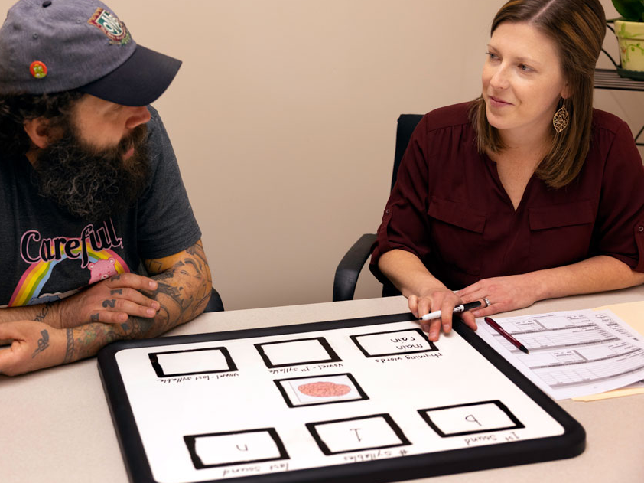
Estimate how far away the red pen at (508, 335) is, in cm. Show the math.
Edge pixels: (485, 317), (528, 353)
Real span across the line of sight ≈ 12.0 cm
Apparent span = √((528 - 485)² + (353 - 317)²) = 56 px
Focal length ≈ 720 px
Depth = focal length × real span / apparent span = 720 × 12.0 / 56 = 154.3 cm
